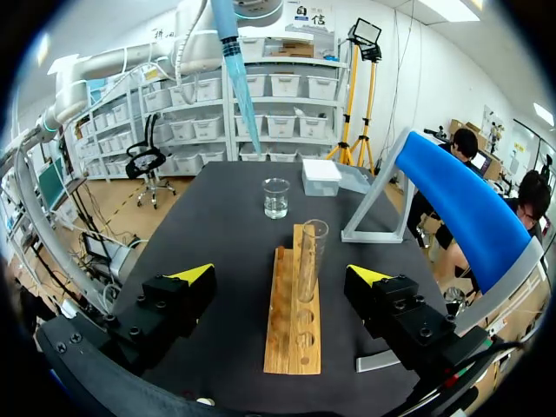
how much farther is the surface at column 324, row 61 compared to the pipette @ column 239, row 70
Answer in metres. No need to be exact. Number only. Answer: 1.2
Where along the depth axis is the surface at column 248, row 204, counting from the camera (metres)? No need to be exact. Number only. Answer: 0.5
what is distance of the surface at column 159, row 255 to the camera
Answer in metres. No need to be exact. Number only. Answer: 0.3
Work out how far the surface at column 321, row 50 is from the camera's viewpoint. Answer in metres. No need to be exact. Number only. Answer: 1.6
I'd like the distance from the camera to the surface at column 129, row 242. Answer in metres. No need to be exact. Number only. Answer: 1.2
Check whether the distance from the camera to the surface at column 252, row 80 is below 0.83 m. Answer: No.
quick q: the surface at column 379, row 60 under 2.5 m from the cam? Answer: Yes.
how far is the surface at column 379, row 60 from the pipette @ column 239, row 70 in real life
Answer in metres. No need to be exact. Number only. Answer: 2.0
